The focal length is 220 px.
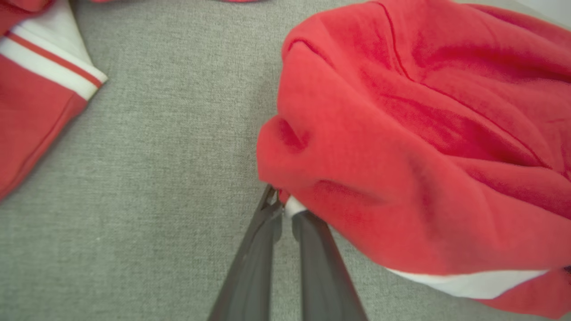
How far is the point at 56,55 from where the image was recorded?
95 millimetres

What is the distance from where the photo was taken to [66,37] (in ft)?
0.330

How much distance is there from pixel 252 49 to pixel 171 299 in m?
0.136

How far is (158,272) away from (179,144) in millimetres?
59

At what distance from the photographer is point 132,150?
0.103 m

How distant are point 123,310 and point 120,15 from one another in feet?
0.496

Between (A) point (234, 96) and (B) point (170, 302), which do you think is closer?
(B) point (170, 302)

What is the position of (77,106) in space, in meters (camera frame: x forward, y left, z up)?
(0.097, 0.095, 0.022)

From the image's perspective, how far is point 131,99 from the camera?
108mm

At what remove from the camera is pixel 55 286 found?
0.086 meters

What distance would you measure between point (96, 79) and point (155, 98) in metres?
0.027

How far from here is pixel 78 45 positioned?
103 mm

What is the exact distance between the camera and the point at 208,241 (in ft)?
0.331

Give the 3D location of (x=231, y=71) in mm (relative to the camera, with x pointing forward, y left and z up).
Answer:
(123, 30, 47)

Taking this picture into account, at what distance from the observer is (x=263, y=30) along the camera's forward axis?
0.136m

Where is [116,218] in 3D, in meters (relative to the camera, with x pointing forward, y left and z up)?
(0.096, 0.075, -0.029)

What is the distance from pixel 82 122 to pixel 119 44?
0.046 m

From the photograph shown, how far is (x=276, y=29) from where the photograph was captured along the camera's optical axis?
138 mm

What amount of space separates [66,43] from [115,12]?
1.37 inches

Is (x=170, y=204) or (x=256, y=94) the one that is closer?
(x=170, y=204)
